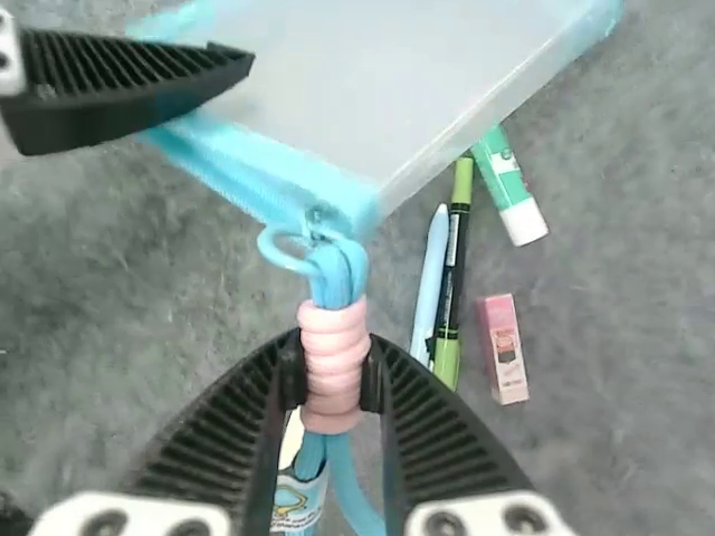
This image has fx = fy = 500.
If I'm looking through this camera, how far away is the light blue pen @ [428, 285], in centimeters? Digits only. 27.4
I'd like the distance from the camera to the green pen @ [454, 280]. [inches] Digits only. 10.8
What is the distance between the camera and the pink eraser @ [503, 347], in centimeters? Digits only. 27.3
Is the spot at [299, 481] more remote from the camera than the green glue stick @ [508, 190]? no
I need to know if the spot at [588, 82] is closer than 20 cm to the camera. no
